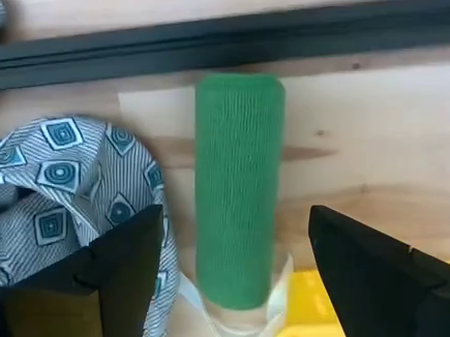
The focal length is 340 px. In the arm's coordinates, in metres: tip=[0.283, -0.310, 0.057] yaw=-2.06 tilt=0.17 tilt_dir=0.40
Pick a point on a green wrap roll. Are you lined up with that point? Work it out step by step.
Green wrap roll: at (237, 185)
Spot straight below the gripper: (241, 186)
Gap right in the image ~ -0.001 m
Gap up in the image ~ 0.000 m
Image right, in the arm's axes = (cos(yaw), sin(yaw)) = (cos(-2.06), sin(-2.06)) = (-0.470, -0.883)
Image up, in the arm's axes = (-sin(yaw), cos(yaw)) = (0.883, -0.470)
Move = gap right * image right + gap up * image up = -0.001 * (-0.470, -0.883) + 0.000 * (0.883, -0.470) = (0.000, 0.001) m
Target = tip + move = (0.283, -0.310) + (0.000, 0.001) = (0.283, -0.309) m
Distance to move = sqrt(0.000**2 + 0.001**2) = 0.001 m
Lined up (within 0.02 m)? 0.001 < 0.02, so yes
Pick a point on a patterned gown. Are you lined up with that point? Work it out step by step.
Patterned gown: at (28, 202)
Spot straight below the gripper: (241, 186)
Gap right in the image ~ -0.096 m
Gap up in the image ~ -0.011 m
Image right, in the arm's axes = (cos(yaw), sin(yaw)) = (cos(-2.06), sin(-2.06)) = (-0.470, -0.883)
Image up, in the arm's axes = (-sin(yaw), cos(yaw)) = (0.883, -0.470)
Move = gap right * image right + gap up * image up = -0.096 * (-0.470, -0.883) + (-0.011) * (0.883, -0.470) = (0.035, 0.090) m
Target = tip + move = (0.283, -0.310) + (0.035, 0.090) = (0.318, -0.220) m
Distance to move = sqrt(0.035**2 + 0.090**2) = 0.097 m
Lined up (within 0.02 m)? 0.097 >= 0.02, so no
